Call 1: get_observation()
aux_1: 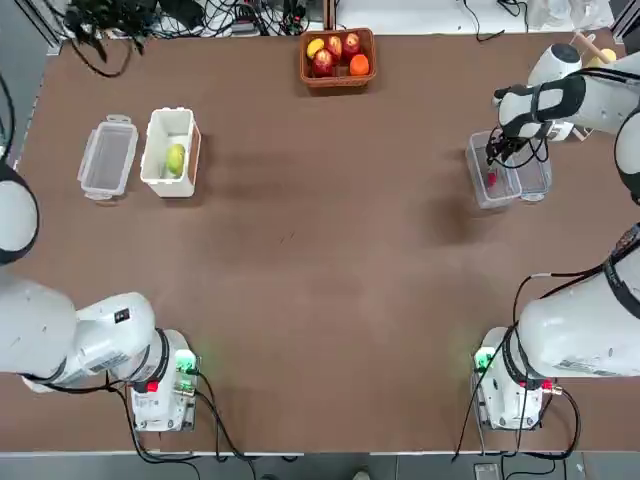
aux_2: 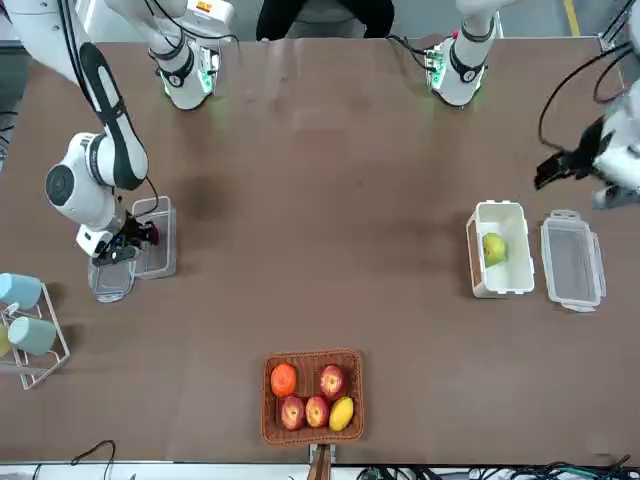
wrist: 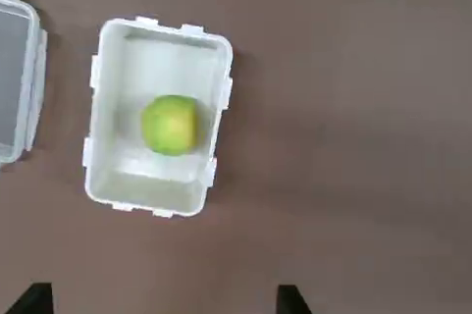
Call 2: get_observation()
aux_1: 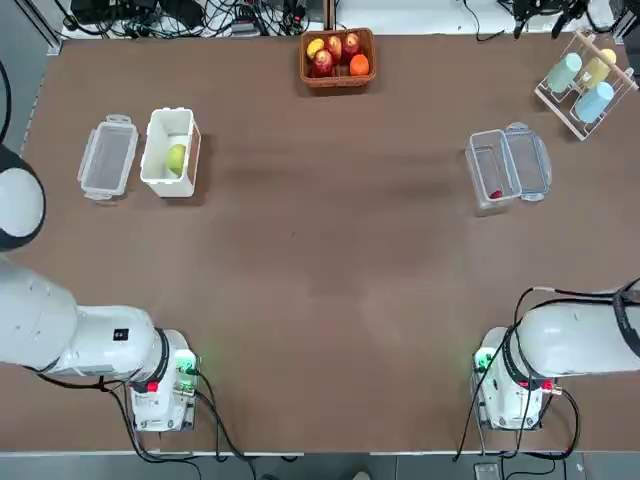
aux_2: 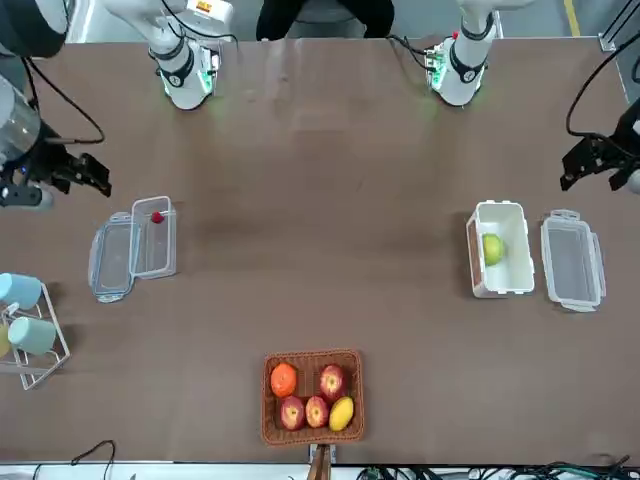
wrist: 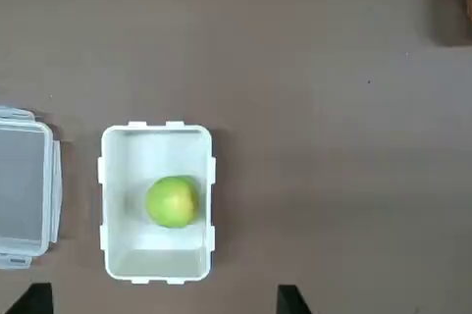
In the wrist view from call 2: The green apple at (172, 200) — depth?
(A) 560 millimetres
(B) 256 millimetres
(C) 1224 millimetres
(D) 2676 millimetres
A
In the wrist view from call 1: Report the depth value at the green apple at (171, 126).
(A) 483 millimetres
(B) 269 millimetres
A
